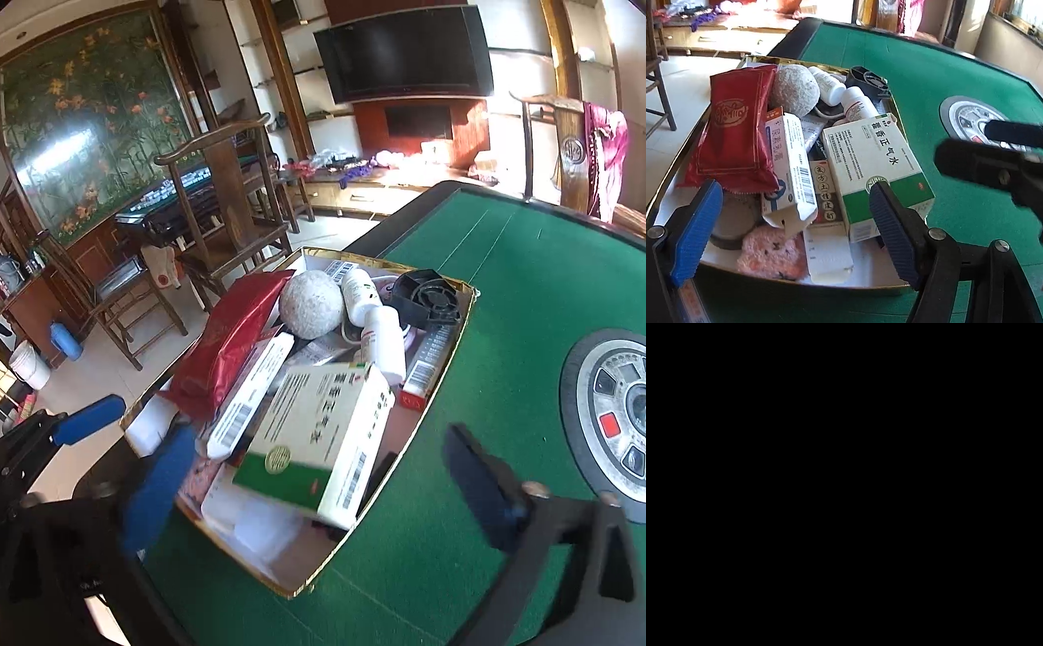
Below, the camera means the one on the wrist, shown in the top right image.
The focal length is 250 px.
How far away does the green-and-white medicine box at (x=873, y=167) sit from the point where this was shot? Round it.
19 centimetres
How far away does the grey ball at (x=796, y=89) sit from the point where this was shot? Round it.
24 centimetres
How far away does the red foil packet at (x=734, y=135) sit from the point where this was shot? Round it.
18 centimetres
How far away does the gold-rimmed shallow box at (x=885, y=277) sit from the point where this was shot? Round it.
20 centimetres
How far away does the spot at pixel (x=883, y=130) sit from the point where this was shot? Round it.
21 centimetres
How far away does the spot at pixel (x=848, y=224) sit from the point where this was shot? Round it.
17 centimetres
